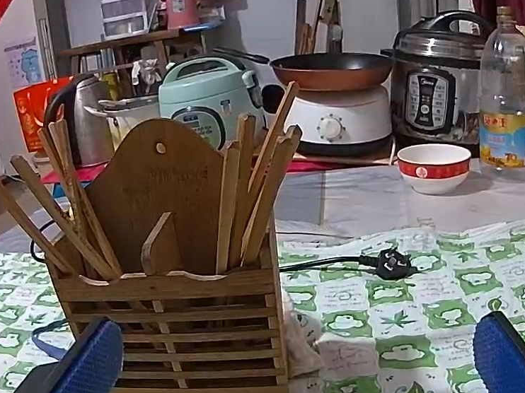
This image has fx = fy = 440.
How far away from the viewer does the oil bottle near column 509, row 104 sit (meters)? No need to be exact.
0.66m
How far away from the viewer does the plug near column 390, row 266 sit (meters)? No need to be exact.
0.43m
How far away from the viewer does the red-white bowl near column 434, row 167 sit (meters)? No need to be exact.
0.63m
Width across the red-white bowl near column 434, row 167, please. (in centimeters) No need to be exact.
11cm
